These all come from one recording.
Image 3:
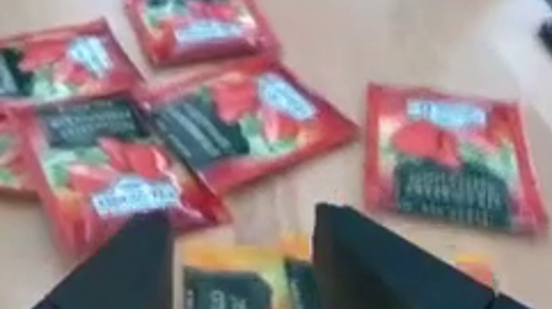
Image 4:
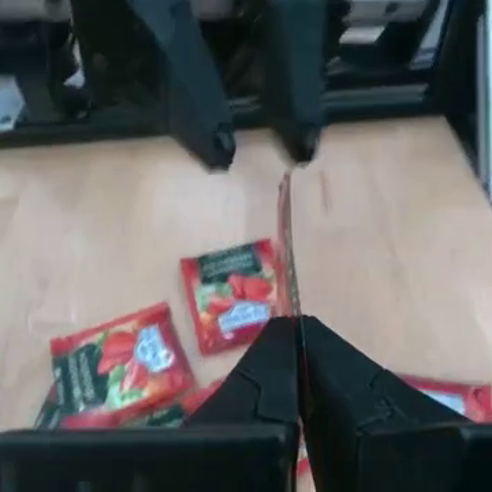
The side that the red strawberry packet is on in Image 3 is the right.
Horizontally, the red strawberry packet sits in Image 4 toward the left.
